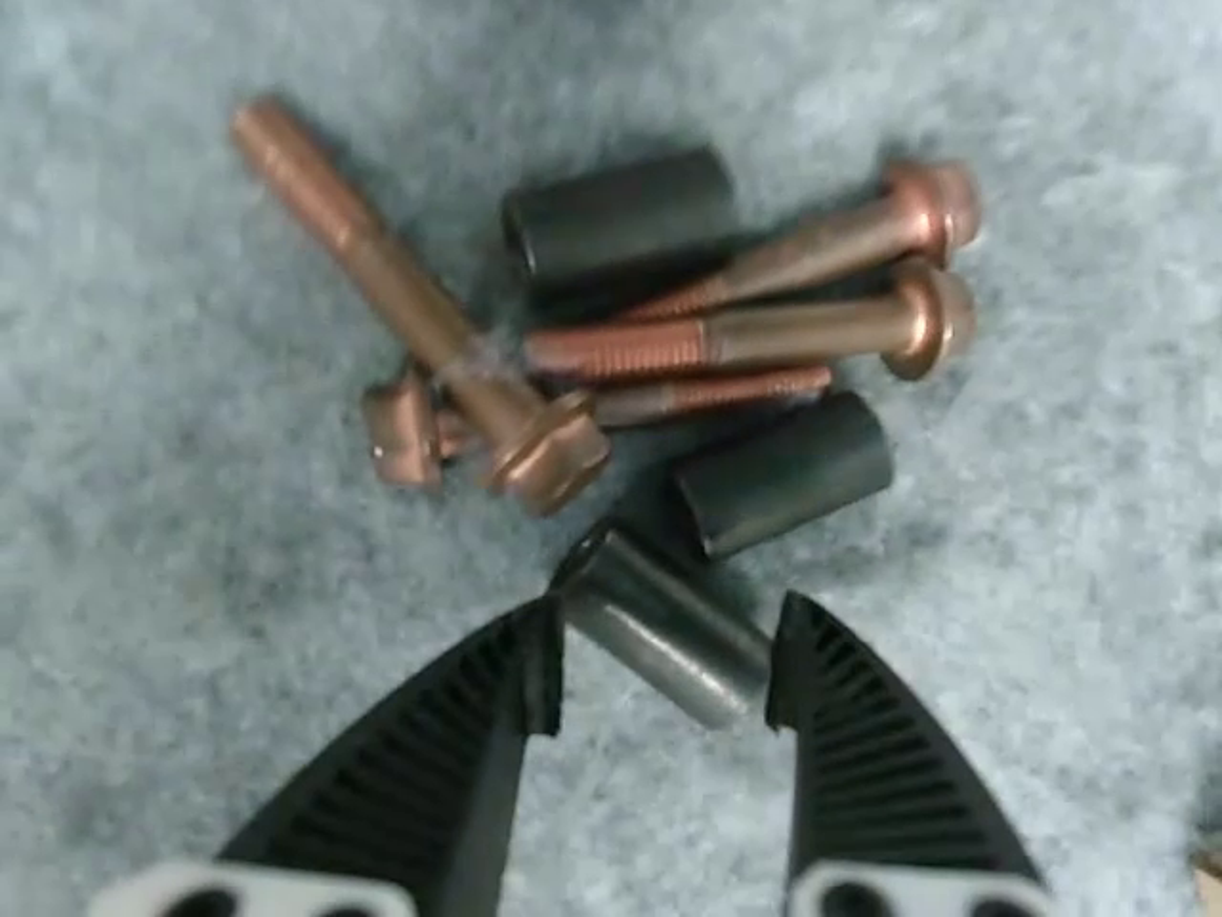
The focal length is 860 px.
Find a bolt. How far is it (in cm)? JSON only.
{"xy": [548, 449], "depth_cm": 11.3}
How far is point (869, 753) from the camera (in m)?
0.094
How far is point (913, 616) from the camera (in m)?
0.147
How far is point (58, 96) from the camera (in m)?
0.122
